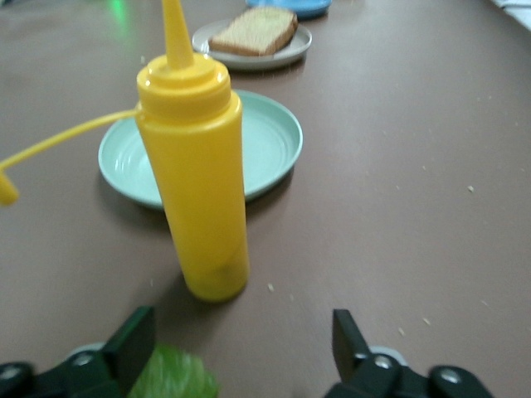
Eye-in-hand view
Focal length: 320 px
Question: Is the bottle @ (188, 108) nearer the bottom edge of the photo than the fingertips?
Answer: no

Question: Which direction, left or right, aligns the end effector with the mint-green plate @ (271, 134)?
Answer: right

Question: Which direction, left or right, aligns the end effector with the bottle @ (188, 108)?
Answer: left

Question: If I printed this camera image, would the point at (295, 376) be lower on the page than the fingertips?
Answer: yes

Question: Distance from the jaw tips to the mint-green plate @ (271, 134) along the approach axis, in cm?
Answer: 20

